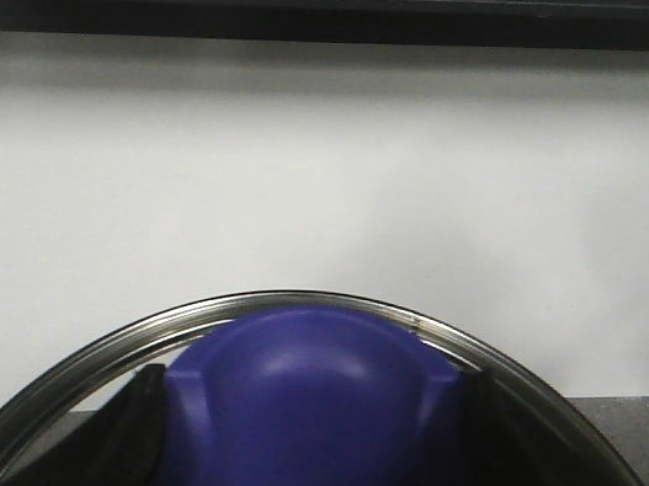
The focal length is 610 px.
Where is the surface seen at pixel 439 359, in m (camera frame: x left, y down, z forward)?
(-0.022, 0.022, 0.117)

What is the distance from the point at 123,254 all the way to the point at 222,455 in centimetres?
33.8

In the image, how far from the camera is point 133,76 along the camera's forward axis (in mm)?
360

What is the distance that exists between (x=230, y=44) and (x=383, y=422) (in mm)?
293

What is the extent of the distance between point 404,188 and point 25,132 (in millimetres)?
243

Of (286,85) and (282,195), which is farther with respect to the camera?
(282,195)

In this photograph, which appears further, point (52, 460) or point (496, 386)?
point (496, 386)

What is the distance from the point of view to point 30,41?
34.6cm

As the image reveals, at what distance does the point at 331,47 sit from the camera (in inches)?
14.25

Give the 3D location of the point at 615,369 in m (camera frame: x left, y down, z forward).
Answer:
(-0.241, 0.105, 0.512)

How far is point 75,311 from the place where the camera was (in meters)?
0.440

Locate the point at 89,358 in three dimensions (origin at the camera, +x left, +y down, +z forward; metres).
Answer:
(0.065, 0.032, 0.167)

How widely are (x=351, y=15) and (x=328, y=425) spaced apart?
0.775ft

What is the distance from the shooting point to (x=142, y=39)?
0.350 meters

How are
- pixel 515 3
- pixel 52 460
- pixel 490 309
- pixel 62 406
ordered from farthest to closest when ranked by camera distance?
pixel 490 309
pixel 515 3
pixel 62 406
pixel 52 460

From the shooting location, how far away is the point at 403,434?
111 millimetres

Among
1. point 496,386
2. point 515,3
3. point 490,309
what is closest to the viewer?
point 496,386

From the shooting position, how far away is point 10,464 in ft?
0.493

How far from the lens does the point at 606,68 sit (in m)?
0.384

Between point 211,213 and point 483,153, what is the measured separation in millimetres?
186

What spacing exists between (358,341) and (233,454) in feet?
0.106

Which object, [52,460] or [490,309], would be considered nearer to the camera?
[52,460]

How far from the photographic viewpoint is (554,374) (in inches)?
20.10
